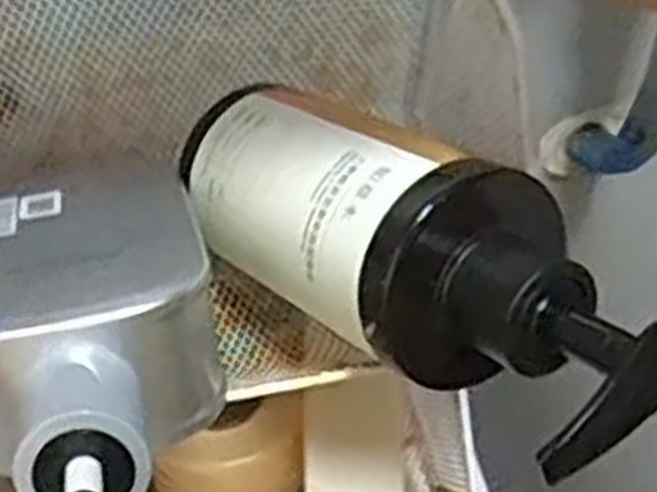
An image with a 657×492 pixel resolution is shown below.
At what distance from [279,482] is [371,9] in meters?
0.220

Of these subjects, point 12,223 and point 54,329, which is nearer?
point 54,329

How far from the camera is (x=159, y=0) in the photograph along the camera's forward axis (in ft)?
1.324

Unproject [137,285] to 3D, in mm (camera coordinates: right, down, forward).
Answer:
(-57, 12, 320)

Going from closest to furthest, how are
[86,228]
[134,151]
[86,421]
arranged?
[86,421] < [86,228] < [134,151]

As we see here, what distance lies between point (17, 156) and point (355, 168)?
177 millimetres

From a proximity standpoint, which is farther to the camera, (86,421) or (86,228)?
(86,228)

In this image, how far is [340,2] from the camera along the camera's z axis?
1.392 feet

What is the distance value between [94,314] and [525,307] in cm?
12.2

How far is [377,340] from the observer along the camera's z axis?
328 mm

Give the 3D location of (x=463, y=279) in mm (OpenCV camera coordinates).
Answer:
(39, 10, 319)

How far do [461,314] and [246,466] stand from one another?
0.698 ft

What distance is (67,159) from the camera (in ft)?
1.505

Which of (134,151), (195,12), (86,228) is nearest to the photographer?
(86,228)

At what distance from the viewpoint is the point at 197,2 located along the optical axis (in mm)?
408

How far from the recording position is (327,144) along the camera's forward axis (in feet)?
1.181

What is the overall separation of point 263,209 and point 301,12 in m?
0.099

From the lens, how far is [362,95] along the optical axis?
18.56 inches

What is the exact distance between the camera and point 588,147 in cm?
58.0

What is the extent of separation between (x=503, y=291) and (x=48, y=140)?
0.221 metres

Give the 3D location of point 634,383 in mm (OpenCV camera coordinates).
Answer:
(78, 35, 282)

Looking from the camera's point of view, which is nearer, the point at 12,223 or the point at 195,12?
the point at 12,223

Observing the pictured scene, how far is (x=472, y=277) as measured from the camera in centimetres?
31.8
